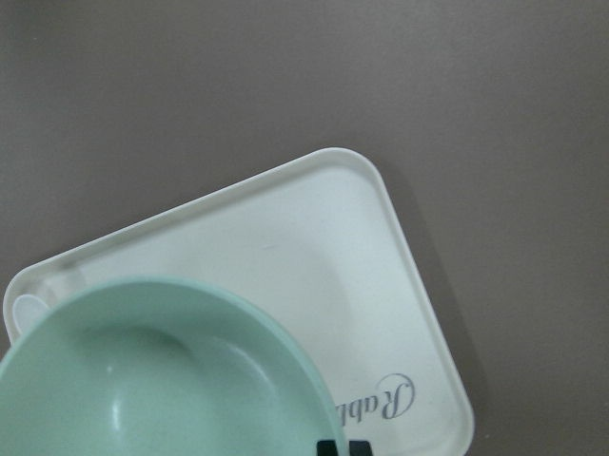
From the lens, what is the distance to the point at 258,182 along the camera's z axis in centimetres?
31.0

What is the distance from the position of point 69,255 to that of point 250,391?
0.192 m

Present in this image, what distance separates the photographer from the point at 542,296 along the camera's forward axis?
11.04 inches

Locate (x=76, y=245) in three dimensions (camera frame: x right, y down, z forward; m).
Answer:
(-0.179, 0.015, 0.343)

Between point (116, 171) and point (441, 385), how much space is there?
0.281m

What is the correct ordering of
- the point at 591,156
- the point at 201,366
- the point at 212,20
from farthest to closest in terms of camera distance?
1. the point at 212,20
2. the point at 591,156
3. the point at 201,366

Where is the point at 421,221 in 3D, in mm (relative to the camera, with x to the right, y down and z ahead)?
(77, -3, 295)

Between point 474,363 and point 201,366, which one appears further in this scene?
point 474,363

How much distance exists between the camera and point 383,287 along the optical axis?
29.8 cm

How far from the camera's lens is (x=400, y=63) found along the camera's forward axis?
30.0 centimetres

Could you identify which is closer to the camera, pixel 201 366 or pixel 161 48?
pixel 201 366

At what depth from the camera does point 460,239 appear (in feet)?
0.952

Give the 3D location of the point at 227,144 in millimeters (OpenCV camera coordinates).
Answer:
(-57, -60, 322)

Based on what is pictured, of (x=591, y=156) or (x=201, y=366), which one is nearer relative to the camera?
(x=201, y=366)

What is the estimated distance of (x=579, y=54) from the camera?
0.917 feet

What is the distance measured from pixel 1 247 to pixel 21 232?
23 mm

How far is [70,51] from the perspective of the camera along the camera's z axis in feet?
1.147

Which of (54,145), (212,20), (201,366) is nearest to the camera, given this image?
(201,366)

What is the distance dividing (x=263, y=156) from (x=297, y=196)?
0.039 meters

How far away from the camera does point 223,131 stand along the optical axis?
12.72 inches

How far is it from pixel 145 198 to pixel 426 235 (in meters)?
0.208

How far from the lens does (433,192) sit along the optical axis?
294 millimetres

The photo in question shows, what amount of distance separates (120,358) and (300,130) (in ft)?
0.607
